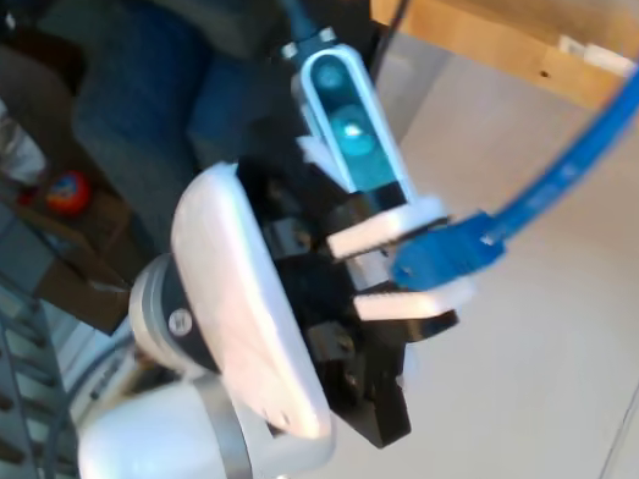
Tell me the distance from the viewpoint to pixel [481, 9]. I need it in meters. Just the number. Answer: 0.52
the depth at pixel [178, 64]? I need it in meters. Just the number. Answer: 1.35
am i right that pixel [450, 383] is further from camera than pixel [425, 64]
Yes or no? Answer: No
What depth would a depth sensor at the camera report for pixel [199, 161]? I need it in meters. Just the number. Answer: 1.54
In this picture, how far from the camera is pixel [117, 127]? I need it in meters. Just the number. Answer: 1.29
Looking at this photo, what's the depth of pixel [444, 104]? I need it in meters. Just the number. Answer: 2.08
